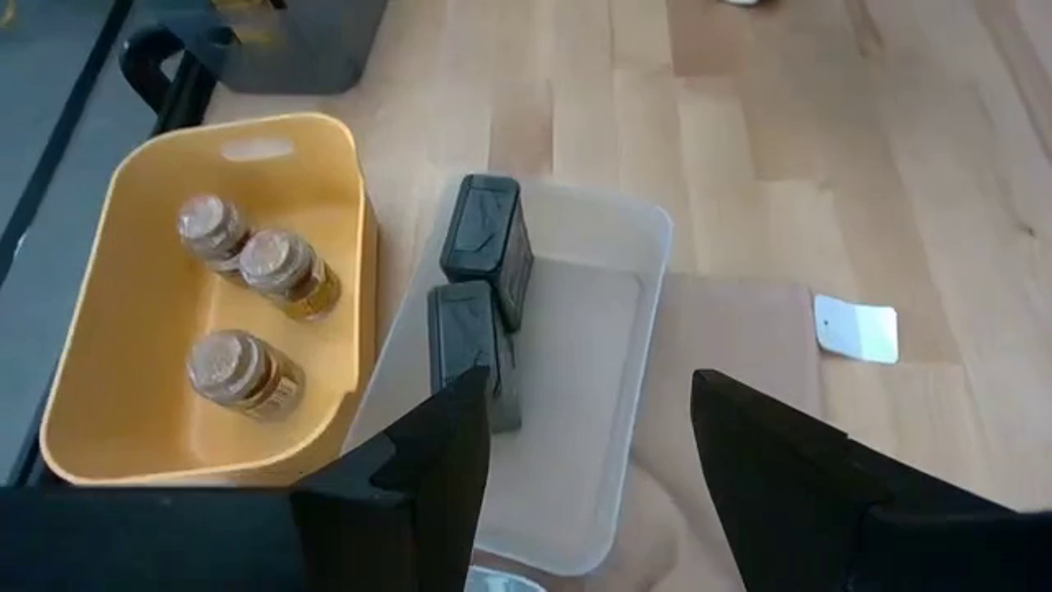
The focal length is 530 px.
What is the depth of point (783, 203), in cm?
35.6
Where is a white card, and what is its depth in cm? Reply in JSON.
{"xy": [857, 329], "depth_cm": 31.5}
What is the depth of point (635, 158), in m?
0.383
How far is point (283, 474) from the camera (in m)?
0.240
